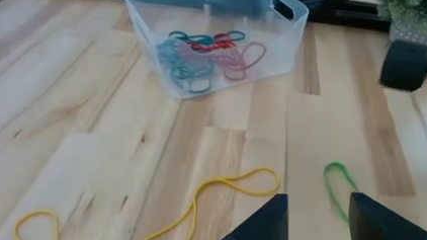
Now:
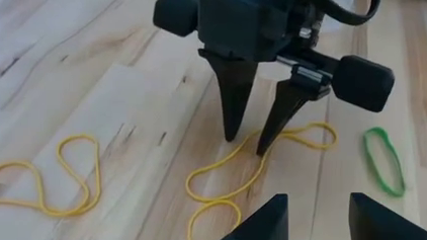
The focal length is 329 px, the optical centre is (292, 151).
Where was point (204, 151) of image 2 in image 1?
[168, 209]
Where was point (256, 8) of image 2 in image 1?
moved
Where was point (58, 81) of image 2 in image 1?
[12, 158]
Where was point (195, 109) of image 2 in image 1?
[156, 168]
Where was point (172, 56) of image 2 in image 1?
[129, 117]
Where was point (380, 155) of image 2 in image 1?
[342, 188]
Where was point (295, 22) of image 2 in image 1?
moved
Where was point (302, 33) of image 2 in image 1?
moved
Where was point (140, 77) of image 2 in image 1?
[97, 143]
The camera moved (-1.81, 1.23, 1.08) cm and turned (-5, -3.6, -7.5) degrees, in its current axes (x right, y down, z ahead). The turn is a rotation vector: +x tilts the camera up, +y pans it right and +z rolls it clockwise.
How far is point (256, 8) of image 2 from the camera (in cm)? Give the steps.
Same point in image 1: it moved, so can't triangulate
Depth by eye ≈ 17.4 cm
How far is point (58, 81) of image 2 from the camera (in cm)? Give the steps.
Same point in image 1: (12, 158)
Lens distortion: too large to triangulate
Depth by eye ≈ 29.9 cm
